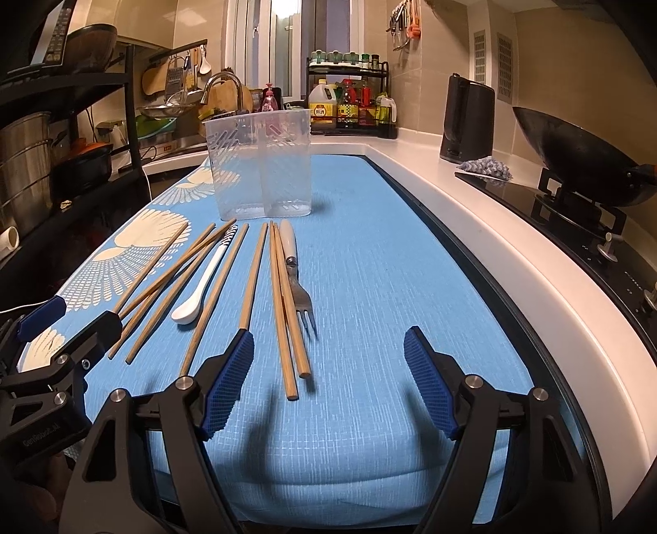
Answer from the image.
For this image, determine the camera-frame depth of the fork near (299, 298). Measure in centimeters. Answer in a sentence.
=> That's 21.1 cm.
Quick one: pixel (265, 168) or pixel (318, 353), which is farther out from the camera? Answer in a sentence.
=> That would be pixel (265, 168).
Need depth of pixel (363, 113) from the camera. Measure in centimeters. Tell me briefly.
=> Approximately 102.9 cm.
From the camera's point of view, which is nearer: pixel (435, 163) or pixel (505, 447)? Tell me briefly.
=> Going with pixel (505, 447).
